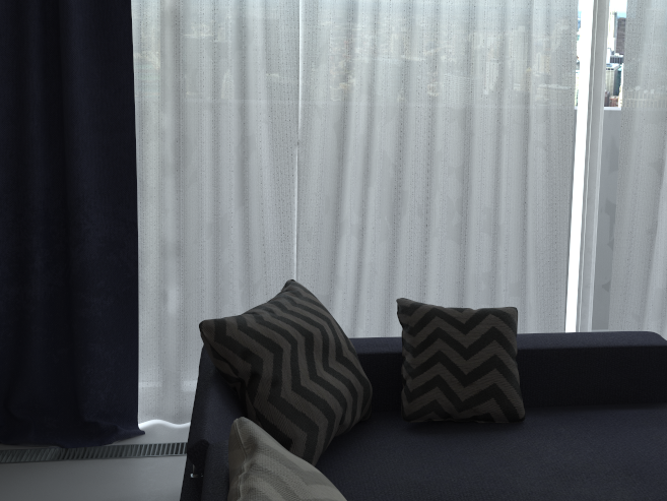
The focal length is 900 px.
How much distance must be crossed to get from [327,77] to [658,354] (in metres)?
1.59

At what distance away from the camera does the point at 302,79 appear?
341 centimetres

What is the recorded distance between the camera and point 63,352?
3.55 metres

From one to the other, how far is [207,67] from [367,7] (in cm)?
65

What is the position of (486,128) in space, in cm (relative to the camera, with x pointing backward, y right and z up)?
(-354, 61, 49)

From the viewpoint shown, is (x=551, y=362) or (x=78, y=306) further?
(x=78, y=306)

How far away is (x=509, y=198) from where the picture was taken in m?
3.61

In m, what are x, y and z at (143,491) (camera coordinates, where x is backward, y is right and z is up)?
(-3.15, -0.63, -0.80)

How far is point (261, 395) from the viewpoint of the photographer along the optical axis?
2.48 metres

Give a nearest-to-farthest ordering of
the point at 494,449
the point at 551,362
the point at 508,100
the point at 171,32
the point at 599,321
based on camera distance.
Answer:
1. the point at 494,449
2. the point at 551,362
3. the point at 171,32
4. the point at 508,100
5. the point at 599,321

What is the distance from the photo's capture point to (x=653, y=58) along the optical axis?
11.4 ft

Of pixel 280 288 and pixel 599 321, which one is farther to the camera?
pixel 599 321

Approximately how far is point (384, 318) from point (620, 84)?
1408mm

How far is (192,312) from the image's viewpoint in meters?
3.58

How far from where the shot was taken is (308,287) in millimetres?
3605

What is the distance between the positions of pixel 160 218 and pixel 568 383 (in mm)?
1637

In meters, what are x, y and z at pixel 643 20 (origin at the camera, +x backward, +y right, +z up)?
(-3.41, 1.23, 0.91)

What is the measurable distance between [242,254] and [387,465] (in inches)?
48.1

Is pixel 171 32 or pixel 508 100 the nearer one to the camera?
pixel 171 32

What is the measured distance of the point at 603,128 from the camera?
3730mm

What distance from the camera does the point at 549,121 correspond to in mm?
3516

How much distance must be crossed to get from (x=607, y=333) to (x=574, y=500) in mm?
933

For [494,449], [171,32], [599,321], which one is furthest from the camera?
[599,321]
